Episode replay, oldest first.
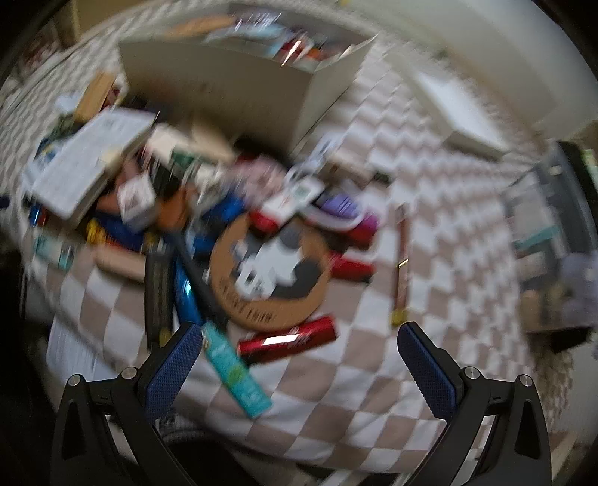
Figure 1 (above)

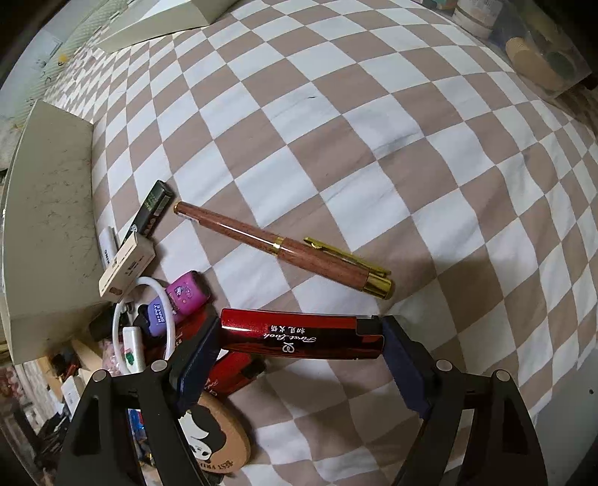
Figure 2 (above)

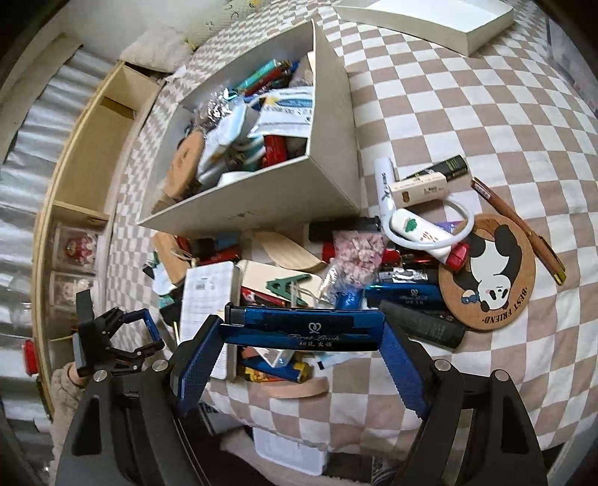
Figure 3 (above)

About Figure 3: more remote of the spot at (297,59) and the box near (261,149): the spot at (297,59)
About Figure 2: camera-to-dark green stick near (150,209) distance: 13.8 cm
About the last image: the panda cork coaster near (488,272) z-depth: 14.4 cm
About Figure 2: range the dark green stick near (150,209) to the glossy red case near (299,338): 13.4 cm
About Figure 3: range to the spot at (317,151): 15.2 cm
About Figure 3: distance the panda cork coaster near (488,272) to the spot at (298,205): 18.5 cm
